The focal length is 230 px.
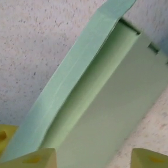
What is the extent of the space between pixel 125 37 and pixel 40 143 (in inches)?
3.52

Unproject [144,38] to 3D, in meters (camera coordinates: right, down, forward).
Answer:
(0.039, -0.029, 0.145)

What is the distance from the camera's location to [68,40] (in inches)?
12.78

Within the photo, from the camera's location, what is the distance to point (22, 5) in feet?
1.34

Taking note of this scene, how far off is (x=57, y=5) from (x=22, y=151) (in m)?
0.25

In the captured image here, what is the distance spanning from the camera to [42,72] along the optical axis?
1.127 ft

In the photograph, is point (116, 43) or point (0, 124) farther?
point (0, 124)

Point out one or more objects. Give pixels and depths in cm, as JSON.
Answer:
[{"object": "box", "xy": [106, 102], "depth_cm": 16.4}]

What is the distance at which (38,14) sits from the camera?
1.235ft

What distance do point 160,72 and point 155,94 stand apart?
3.4 centimetres

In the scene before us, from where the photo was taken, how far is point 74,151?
7.01 inches

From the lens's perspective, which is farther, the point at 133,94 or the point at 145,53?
the point at 133,94

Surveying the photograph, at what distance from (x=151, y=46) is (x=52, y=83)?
7.5 centimetres

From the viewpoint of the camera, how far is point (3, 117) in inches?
14.78

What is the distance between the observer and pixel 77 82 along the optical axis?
5.53 inches

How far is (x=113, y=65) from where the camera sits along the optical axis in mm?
146

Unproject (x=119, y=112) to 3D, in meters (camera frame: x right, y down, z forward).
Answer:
(0.029, 0.024, 0.190)

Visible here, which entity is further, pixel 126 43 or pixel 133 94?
pixel 133 94
